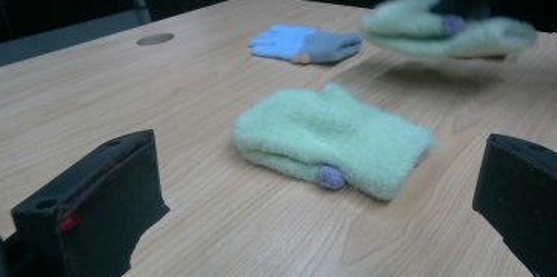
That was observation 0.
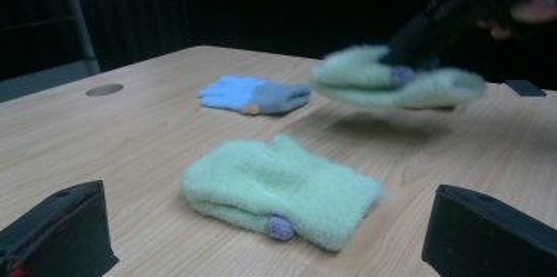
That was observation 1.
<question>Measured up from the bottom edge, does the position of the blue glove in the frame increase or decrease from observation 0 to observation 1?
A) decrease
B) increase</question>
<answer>A</answer>
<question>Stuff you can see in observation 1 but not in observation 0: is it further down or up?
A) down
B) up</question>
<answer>B</answer>
